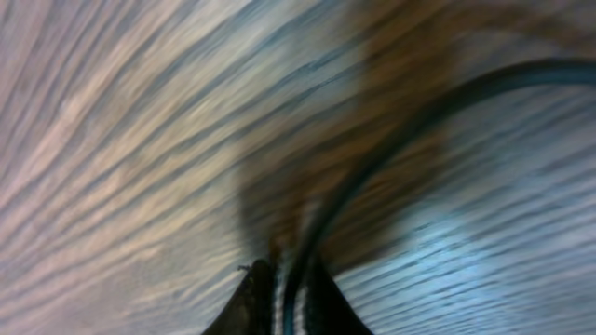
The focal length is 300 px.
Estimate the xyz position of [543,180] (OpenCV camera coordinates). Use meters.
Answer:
(0.055, 0.003, 0.067)

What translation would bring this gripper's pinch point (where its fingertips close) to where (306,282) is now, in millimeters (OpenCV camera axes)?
(4, 3, 3)

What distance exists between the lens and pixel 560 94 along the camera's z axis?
5.9 cm

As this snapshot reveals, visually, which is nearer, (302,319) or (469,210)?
(469,210)

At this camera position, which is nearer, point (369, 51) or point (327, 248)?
point (369, 51)

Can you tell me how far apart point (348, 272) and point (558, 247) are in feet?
0.173

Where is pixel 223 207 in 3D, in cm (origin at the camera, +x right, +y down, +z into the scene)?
(-2.2, 1.3, 9.3)

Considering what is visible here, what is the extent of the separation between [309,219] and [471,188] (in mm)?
42

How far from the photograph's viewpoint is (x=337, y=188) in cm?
8.0

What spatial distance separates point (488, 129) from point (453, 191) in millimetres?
16

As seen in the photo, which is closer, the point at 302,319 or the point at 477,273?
the point at 477,273

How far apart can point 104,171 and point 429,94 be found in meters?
0.100

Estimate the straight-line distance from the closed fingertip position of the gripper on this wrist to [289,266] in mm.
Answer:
4

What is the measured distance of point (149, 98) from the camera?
0.083 meters

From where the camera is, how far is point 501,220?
0.073m

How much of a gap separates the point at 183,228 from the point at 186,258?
0.014 metres

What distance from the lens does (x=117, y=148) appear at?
0.094m

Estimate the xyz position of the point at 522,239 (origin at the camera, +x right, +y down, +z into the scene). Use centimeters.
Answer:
(5.6, 1.8, 7.4)

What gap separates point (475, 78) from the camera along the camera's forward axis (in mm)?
61

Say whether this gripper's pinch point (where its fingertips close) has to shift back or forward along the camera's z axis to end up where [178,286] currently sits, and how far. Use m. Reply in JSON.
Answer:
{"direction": "forward", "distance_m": 0.022}

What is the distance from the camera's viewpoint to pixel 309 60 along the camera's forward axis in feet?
0.223

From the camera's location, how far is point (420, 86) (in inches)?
2.54

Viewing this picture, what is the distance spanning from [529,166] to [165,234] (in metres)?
0.108

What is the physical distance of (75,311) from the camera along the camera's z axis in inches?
5.80

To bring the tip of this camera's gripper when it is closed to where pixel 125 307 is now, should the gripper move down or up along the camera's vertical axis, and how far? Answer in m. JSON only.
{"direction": "down", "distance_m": 0.029}
